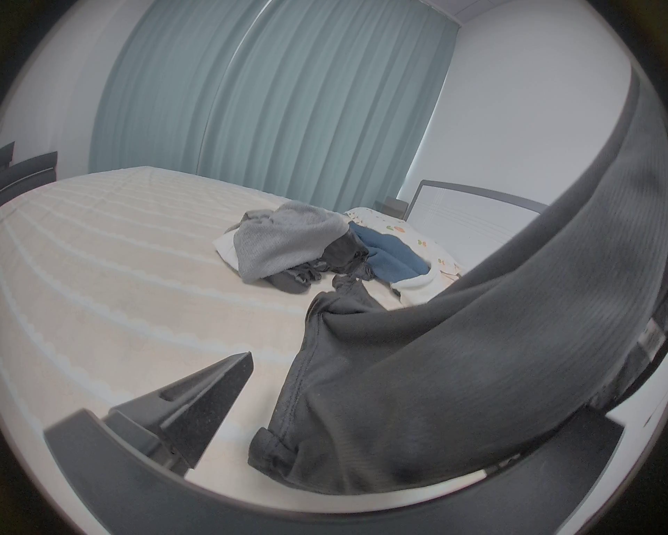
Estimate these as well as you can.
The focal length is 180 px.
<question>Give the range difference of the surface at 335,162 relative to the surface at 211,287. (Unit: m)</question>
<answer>1.111 meters.</answer>
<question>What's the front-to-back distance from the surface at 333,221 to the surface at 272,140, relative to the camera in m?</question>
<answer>0.855 meters.</answer>
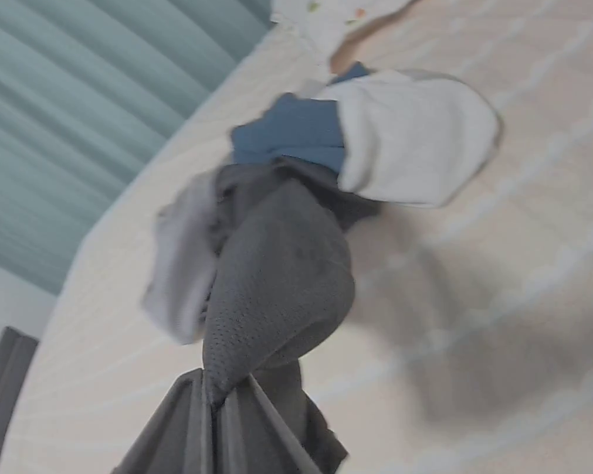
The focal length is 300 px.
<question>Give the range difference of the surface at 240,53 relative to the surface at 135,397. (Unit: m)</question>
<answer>0.851 meters.</answer>
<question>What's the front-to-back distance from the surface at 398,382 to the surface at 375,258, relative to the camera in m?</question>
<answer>0.068 meters.</answer>
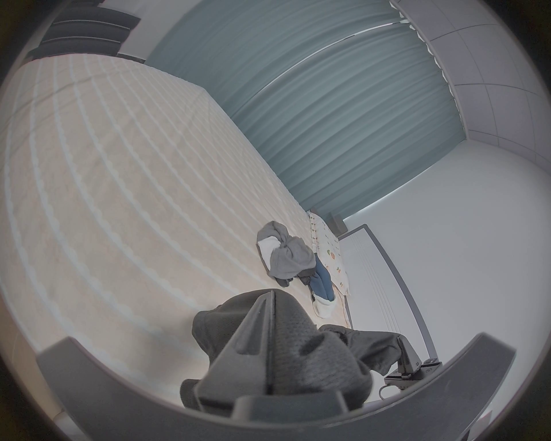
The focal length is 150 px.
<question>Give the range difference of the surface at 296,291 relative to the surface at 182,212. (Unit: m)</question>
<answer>0.227 meters.</answer>
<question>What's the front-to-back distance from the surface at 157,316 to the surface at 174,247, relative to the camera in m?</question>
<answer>0.090 meters.</answer>
